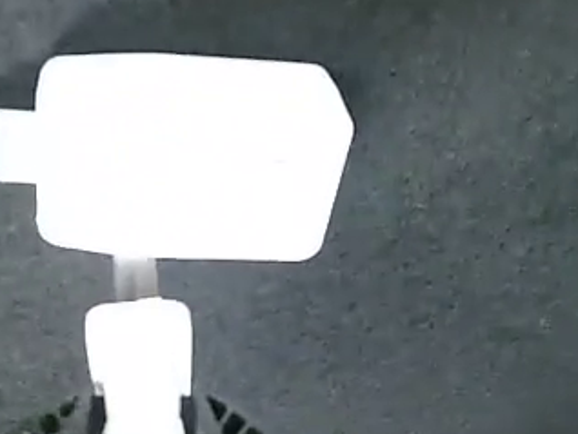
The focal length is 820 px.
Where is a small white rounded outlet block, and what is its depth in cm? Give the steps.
Pixel: (159, 157)
Edge pixels: (168, 258), (173, 55)
Apparent size = √((173 - 168)² + (258 - 55)²) = 203 px
Actual size ≈ 3.3 cm
Distance = focal length × actual size / apparent size = 820 × 3.3 / 203 = 13.3 cm
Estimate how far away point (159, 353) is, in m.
0.119
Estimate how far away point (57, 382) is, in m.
0.185
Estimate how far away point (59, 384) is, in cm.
18.6
